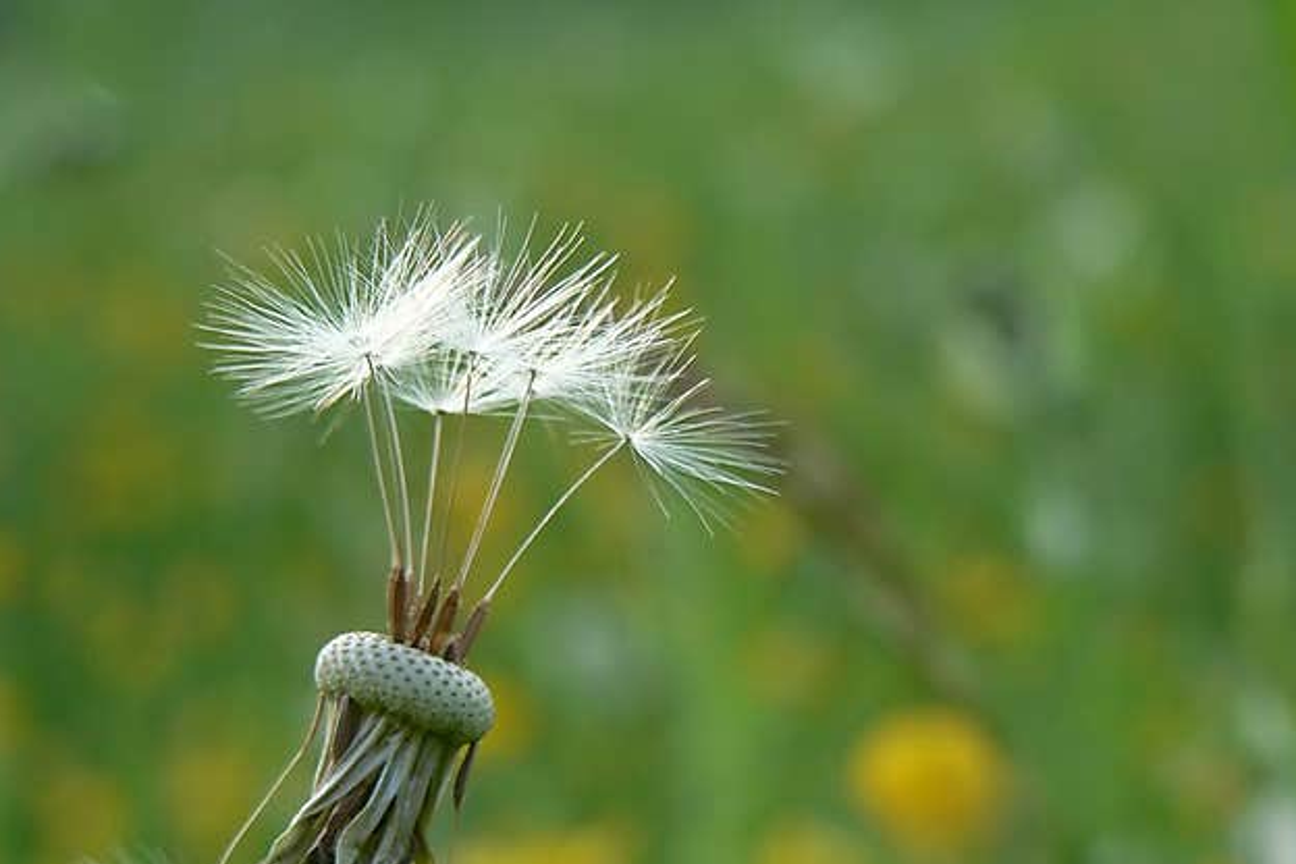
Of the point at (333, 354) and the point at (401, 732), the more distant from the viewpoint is the point at (333, 354).
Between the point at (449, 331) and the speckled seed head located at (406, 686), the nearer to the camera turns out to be the speckled seed head located at (406, 686).
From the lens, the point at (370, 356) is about 241 millimeters away.
